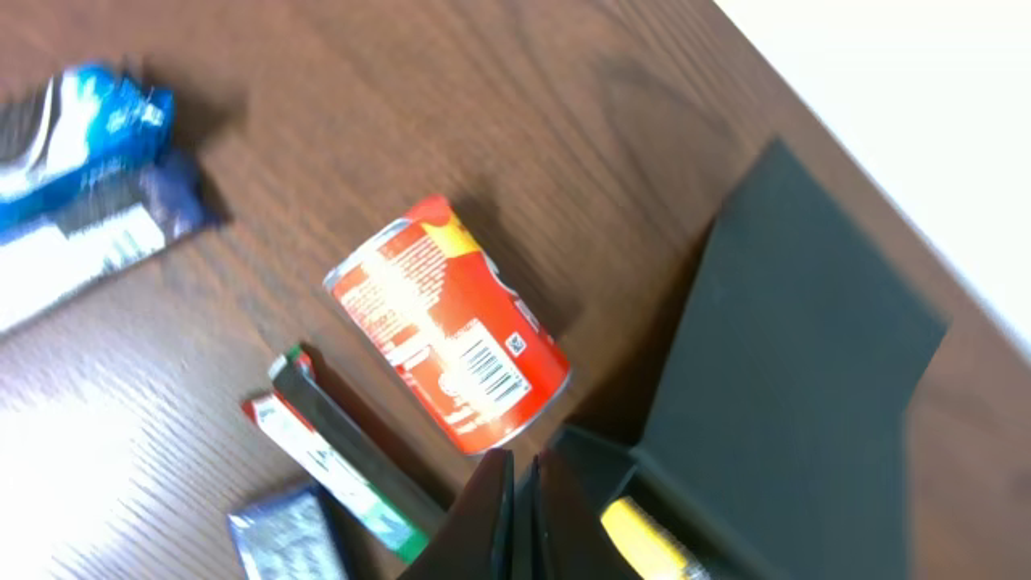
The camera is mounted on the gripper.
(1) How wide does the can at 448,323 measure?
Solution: ~2.4 inches
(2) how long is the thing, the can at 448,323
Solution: ~4.0 inches
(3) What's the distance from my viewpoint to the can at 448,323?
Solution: ~8.6 inches
